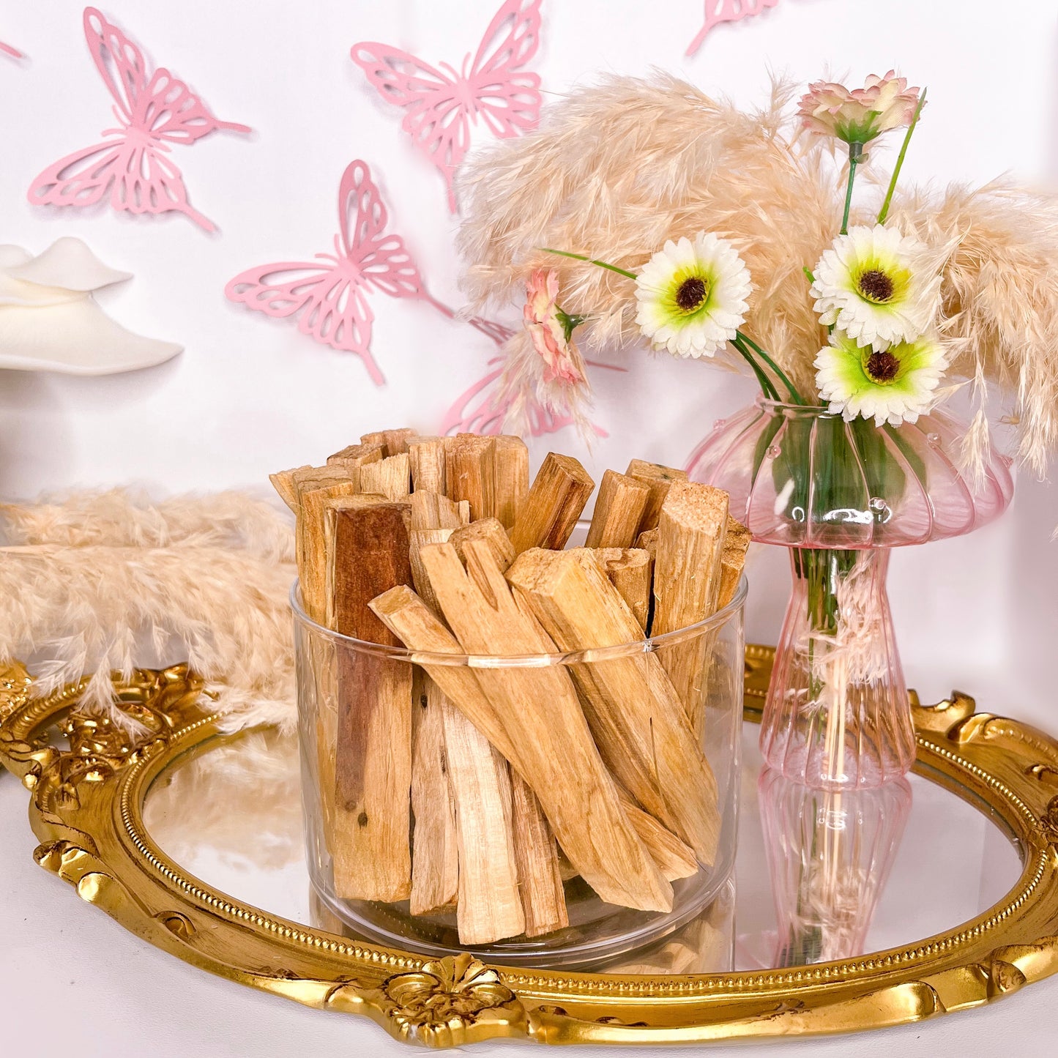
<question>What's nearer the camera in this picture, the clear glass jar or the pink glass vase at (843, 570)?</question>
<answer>clear glass jar</answer>
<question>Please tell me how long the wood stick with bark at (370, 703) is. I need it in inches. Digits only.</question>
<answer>4.0</answer>
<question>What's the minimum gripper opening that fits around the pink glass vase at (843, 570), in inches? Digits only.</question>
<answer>4.3</answer>
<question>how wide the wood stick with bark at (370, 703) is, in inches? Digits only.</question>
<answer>0.7</answer>
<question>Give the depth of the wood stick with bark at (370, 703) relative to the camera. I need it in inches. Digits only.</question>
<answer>17.7</answer>
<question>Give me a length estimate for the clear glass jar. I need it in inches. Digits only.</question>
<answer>4.4</answer>
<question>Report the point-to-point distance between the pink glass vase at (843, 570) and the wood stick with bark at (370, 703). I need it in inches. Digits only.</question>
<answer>6.3</answer>
